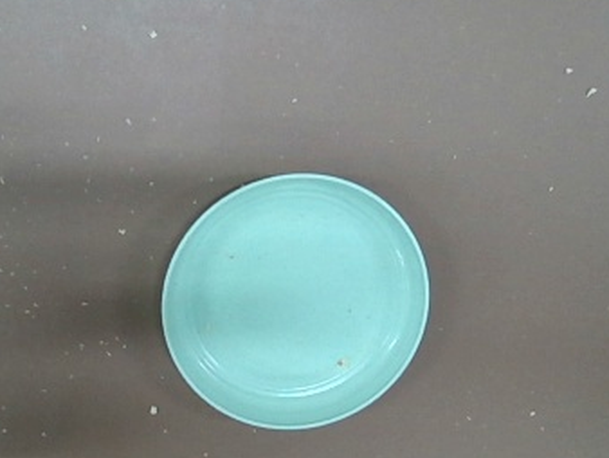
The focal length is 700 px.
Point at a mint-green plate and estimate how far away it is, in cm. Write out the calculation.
Position in the image: (294, 305)
Endpoints: (163, 301), (427, 301)
Size in the image = 427 - 163 = 264 px
Real size ≈ 19.8 cm
Depth = focal length * real size / size in the image = 700 * 19.8 / 264 = 52.5 cm
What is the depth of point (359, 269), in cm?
52.6
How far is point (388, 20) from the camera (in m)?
0.49
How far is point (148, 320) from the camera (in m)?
0.53
